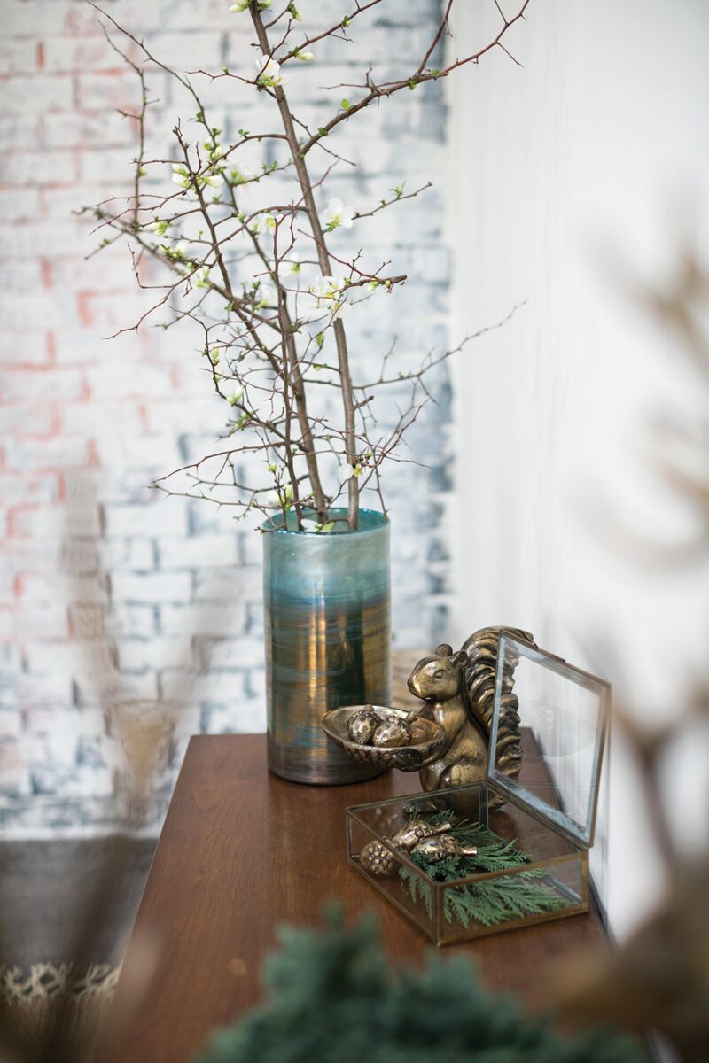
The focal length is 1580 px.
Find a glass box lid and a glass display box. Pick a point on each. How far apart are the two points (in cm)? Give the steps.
Glass box lid: pixel (549, 737), depth: about 148.8 cm
Glass display box: pixel (508, 810), depth: about 148.7 cm
Difference in the image plane: about 7.9 cm
Depth difference = 148.8 - 148.7 = 0.1 cm
Total distance = sqrt(difference in the image plane^2 + depth difference^2) = sqrt(7.9^2 + 0.1^2) = 7.9 cm
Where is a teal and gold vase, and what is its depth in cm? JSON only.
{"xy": [324, 639], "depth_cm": 162.0}
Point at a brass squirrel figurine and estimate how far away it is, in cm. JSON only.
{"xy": [468, 708], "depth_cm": 155.2}
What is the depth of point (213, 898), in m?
1.413
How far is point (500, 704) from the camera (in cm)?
151.4
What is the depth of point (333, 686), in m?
1.626
